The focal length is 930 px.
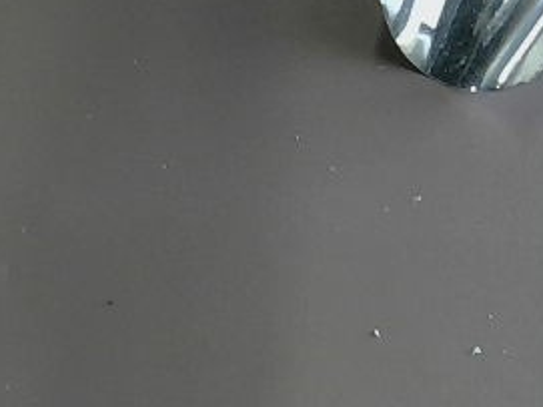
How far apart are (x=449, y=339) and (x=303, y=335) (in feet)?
0.188

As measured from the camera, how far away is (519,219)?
35.8cm

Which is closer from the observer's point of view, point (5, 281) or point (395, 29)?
point (395, 29)

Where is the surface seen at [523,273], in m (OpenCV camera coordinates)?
(0.099, 0.027, 0.356)

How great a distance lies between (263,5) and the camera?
374 mm

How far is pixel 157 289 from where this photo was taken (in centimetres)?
37.1

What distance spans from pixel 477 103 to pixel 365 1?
61mm

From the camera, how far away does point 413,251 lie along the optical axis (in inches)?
14.23

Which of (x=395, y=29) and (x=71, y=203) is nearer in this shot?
(x=395, y=29)

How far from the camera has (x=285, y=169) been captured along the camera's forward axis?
36.9 cm

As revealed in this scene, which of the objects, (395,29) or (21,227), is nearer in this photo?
(395,29)

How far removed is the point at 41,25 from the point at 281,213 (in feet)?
0.404

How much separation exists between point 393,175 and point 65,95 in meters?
0.135

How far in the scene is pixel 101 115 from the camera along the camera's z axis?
1.240 ft

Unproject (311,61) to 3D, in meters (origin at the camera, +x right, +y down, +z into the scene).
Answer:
(0.016, -0.057, 0.371)

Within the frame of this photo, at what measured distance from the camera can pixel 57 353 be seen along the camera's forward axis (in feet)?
1.225

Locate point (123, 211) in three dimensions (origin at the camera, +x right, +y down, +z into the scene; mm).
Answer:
(-59, 3, 374)

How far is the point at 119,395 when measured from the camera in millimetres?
370

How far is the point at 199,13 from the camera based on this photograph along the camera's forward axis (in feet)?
1.236

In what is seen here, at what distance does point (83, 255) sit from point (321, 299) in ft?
0.316

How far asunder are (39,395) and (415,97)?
0.190m
